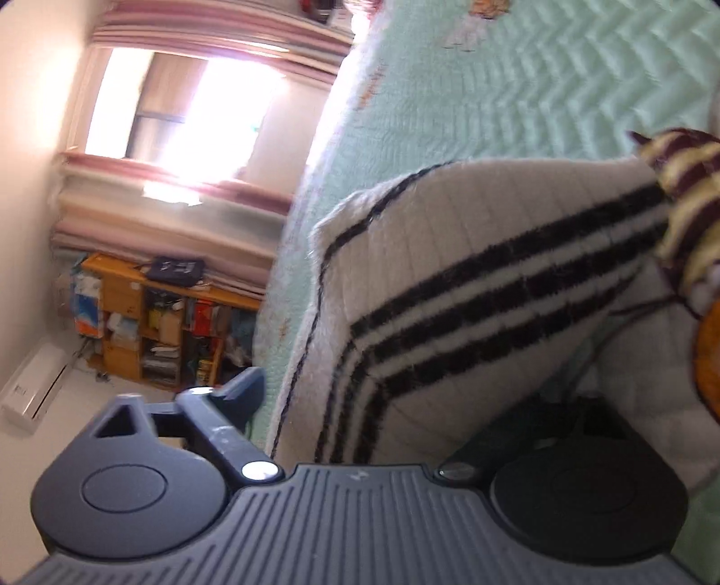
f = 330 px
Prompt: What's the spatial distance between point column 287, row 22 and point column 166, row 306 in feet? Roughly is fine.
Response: 7 feet.

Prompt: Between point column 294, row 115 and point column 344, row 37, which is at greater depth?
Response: Point column 294, row 115.

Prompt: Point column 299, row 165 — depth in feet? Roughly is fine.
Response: 8 feet.

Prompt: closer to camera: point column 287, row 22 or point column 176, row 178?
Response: Point column 287, row 22.

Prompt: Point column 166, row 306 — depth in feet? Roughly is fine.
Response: 7 feet.

